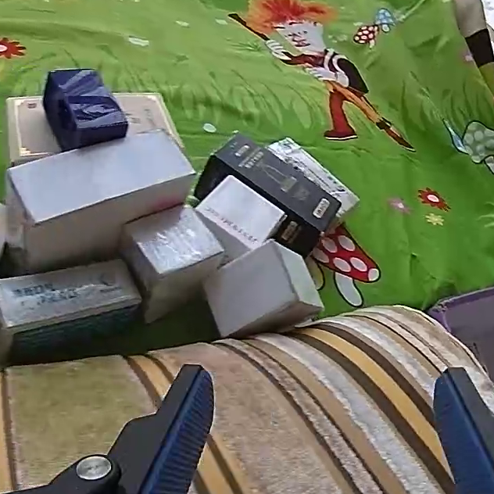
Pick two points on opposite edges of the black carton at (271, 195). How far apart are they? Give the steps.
True size ≈ 8.4 cm
Opposite edges: (208, 160), (329, 227)
Size in pixels = √((329 - 208)² + (227 - 160)²) = 138 px
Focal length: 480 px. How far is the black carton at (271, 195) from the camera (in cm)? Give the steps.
Depth = focal length · true size / size in pixels = 480 · 8.4 / 138 = 29.2 cm
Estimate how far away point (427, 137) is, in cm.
50.1
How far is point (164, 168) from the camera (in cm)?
22.0
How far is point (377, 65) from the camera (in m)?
0.534
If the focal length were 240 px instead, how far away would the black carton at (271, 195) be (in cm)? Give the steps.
Depth = focal length · true size / size in pixels = 240 · 8.4 / 138 = 14.6 cm
